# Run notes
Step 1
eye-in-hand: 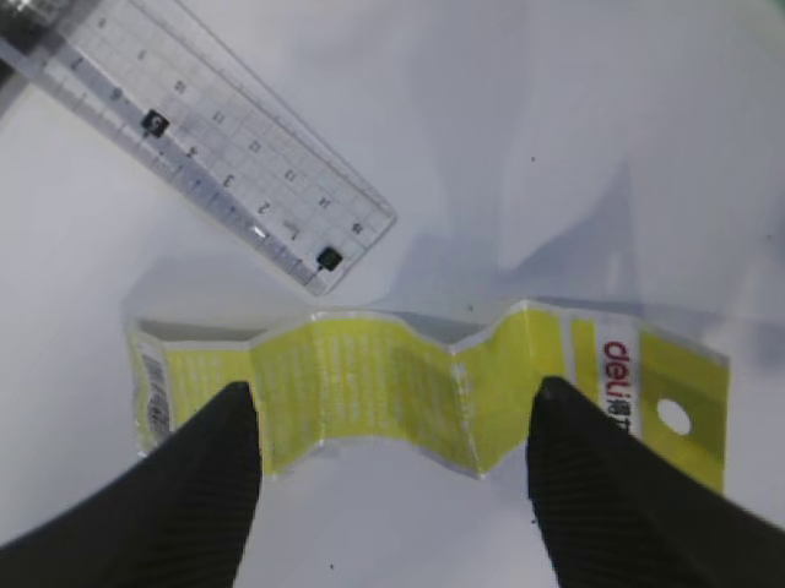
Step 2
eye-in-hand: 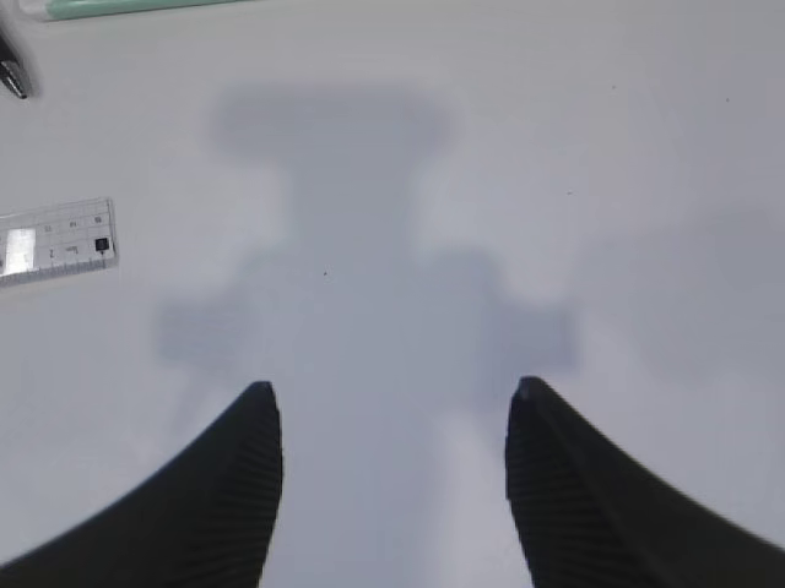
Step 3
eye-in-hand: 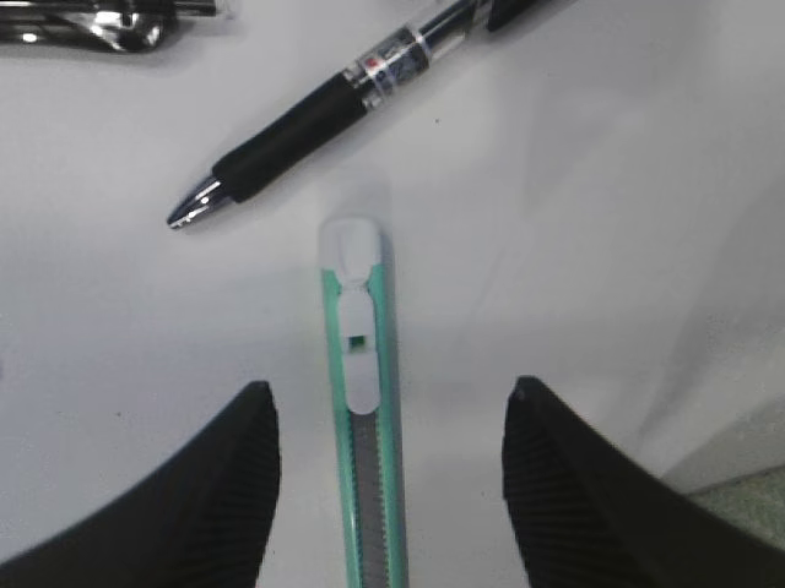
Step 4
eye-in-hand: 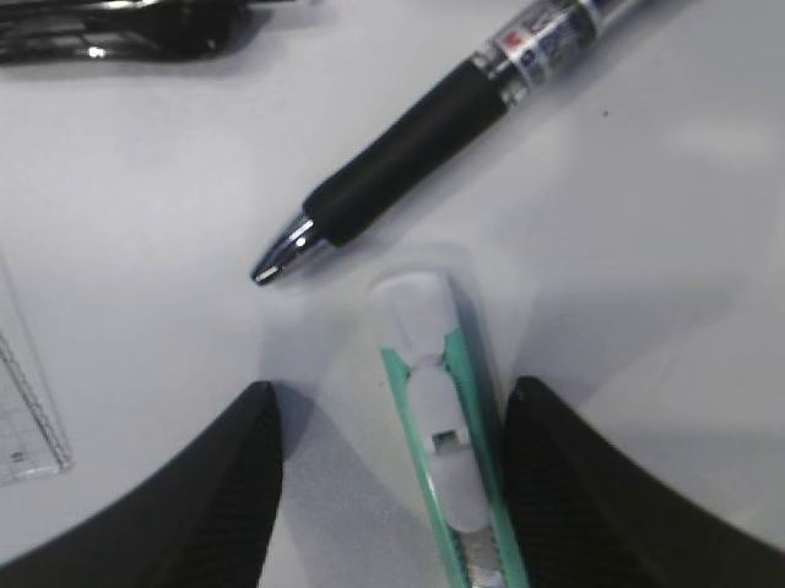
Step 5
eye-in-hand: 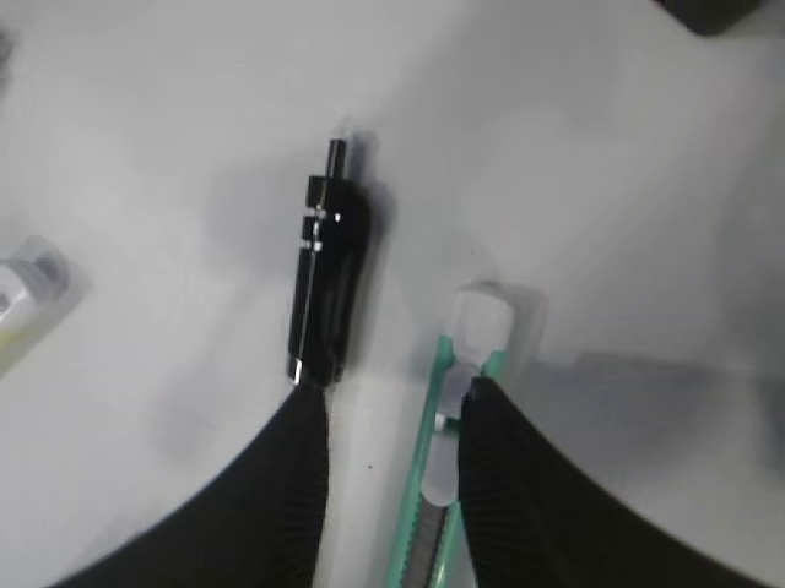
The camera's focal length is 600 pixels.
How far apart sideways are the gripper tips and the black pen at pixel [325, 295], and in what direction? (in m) Left 0.014 m.
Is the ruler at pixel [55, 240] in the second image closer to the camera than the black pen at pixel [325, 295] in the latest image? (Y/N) N.
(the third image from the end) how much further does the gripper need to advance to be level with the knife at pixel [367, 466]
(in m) 0.027 m.
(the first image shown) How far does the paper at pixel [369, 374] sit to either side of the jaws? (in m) Left 0.005 m.
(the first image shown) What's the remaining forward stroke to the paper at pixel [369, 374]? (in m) 0.030 m.
